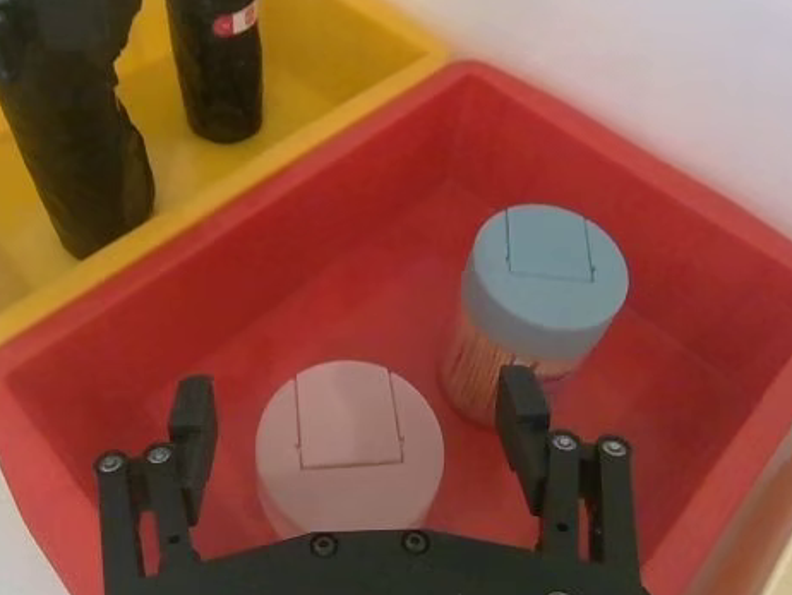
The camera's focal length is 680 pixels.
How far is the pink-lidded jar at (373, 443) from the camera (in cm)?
17.2
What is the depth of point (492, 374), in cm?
22.4
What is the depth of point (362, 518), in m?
0.162
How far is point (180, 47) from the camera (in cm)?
30.8
